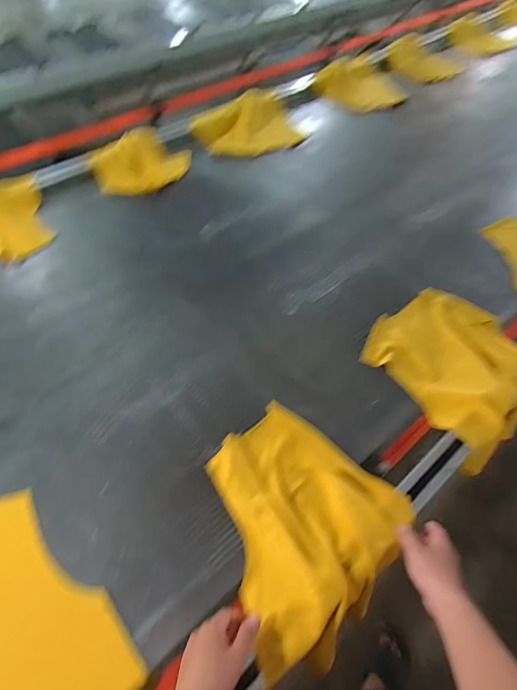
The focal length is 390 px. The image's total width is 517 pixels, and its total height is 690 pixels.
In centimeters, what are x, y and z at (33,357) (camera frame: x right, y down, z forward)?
(-48.9, 2.8, 84.2)

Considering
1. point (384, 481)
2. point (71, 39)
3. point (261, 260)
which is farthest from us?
point (71, 39)

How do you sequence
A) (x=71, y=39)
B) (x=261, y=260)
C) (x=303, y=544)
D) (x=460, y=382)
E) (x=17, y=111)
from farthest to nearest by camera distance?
(x=17, y=111) → (x=71, y=39) → (x=261, y=260) → (x=460, y=382) → (x=303, y=544)

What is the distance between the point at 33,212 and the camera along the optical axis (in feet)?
3.78

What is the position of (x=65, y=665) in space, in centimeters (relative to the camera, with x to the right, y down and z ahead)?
(-28.4, 47.2, 54.8)

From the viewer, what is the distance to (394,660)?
1.17 meters

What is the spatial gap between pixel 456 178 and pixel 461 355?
2.331 feet

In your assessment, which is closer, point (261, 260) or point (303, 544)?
point (303, 544)

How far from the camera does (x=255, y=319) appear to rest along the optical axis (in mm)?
878

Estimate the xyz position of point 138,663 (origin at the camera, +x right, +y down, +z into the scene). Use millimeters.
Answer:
(-178, 474, 554)

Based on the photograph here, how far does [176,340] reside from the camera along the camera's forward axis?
35.20 inches

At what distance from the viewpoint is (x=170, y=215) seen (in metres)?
1.16

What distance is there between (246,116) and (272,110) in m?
0.12

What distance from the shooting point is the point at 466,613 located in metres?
0.45

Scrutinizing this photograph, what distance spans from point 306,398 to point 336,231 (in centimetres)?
59.4

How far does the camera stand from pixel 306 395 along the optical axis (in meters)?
0.82

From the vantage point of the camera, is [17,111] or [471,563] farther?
[17,111]

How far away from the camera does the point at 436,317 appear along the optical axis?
0.97 metres

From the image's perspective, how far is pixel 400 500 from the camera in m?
0.68

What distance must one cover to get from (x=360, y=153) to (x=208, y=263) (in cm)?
83.4

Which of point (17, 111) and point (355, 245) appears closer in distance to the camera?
point (355, 245)

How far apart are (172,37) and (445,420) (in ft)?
8.01

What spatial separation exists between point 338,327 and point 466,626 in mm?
614
